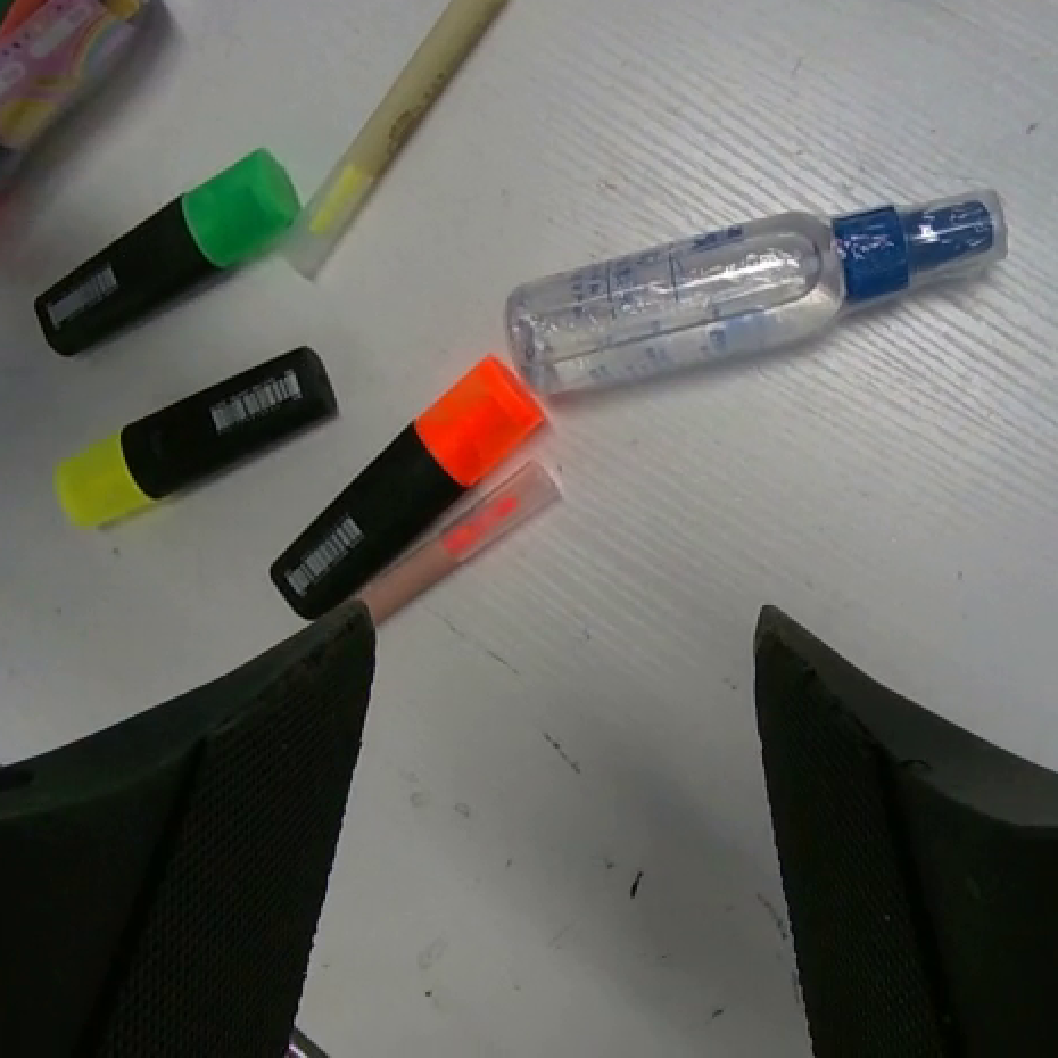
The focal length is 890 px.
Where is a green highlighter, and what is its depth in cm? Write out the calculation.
Pixel: (226, 221)
Endpoints: (146, 222), (188, 292)
Apparent size = √((188 − 146)² + (292 − 222)²) = 82 px
Real size ≈ 2.6 cm
Distance from the camera = focal length × real size / apparent size = 890 × 2.6 / 82 = 28.2 cm
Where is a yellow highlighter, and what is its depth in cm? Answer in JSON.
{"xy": [394, 130], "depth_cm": 27.8}
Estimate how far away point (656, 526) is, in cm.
27.0
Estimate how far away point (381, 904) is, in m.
0.301
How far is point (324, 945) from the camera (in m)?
0.308
